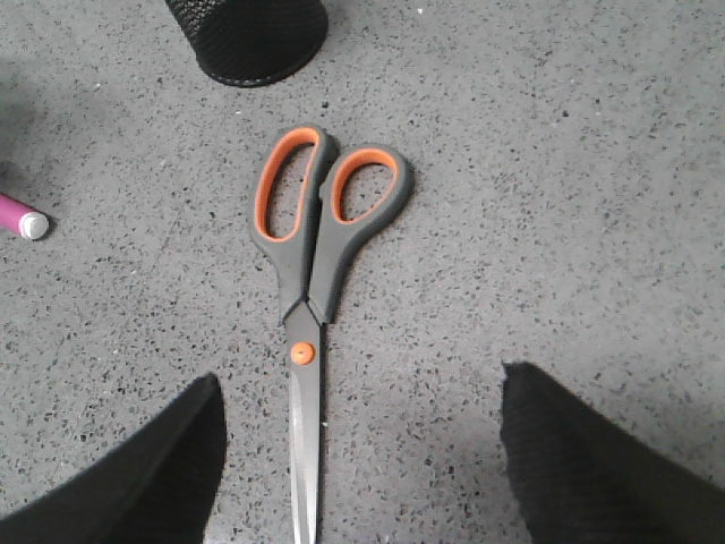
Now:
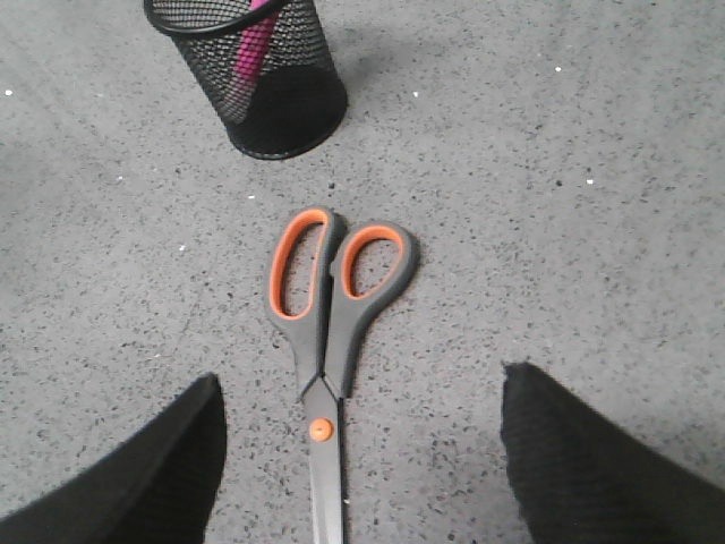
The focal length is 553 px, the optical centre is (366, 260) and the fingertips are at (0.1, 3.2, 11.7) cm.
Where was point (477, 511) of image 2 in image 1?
[456, 438]
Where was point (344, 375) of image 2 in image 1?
[329, 301]
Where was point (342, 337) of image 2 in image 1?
[329, 262]
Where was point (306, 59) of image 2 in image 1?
out of view
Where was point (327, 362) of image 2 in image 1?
[312, 287]
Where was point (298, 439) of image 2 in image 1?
[278, 361]
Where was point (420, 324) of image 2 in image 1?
[411, 253]
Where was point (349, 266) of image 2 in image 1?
[339, 191]
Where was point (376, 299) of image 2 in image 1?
[366, 226]
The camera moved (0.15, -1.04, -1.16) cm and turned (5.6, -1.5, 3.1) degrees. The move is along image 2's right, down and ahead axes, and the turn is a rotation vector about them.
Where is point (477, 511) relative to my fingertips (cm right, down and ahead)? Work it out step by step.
Match in image 1: (456, 438)
Lens distortion: small, but the point shifts too little to triangulate reliably
Depth: about 22.0 cm
Right of the camera = (x - centre x) * depth / focal length = (477 - 366) * 22.0 / 553 = 4.4 cm
Down from the camera = (y - centre y) * depth / focal length = (511 - 260) * 22.0 / 553 = 10.0 cm
From the fingertips = (right, down, depth) - fingertips = (4.4, 10.0, 22.0) - (0.1, 3.2, 11.7) = (4.3, 6.8, 10.3) cm
Would the fingertips close on that exact spot? no
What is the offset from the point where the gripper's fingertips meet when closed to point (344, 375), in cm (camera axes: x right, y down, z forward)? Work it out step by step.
Match in image 1: (329, 301)
Lens distortion: small
Without the rotation = (329, 301) rotated by (-5.6, 1.5, -3.1) degrees = (347, 357)
Disparity in y = 357 - 375 = -18 px
Pixels from centre = 357 - 260 = 97 px
Depth = (focal length * move down - pixels from centre * move ahead) / disparity = (553 * (-1.04) - 97 * (-1.16)) / (-18) = (-575.12 - (-112.52)) / (-18) = -462.6 / (-18) = 25.7 cm
Right of the camera = (x - centre x) * depth / focal length = (344 - 366) * 25.7 / 553 = -1.0 cm
Down from the camera = (y - centre y) * depth / focal length = (375 - 260) * 25.7 / 553 = 5.3 cm
From the fingertips = (right, down, depth) - fingertips = (-1.0, 5.3, 25.7) - (0.1, 3.2, 11.7) = (-1.1, 2.1, 14.0) cm
Would the fingertips close on that exact spot? no
